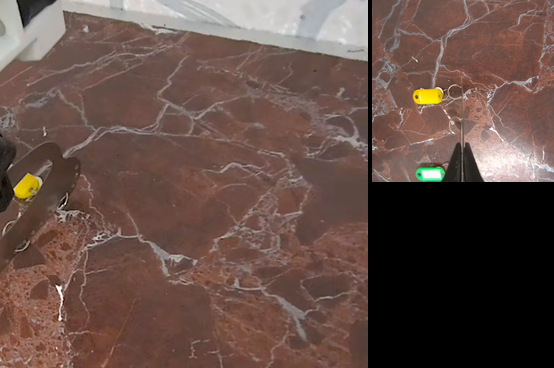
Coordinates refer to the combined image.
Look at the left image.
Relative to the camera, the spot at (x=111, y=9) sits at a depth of 0.56 m.
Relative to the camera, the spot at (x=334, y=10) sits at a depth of 0.48 m.
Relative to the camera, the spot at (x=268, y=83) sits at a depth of 0.44 m.
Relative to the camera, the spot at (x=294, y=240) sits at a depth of 0.35 m.
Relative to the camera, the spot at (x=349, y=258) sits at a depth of 0.34 m.
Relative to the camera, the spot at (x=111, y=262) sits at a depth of 0.34 m.
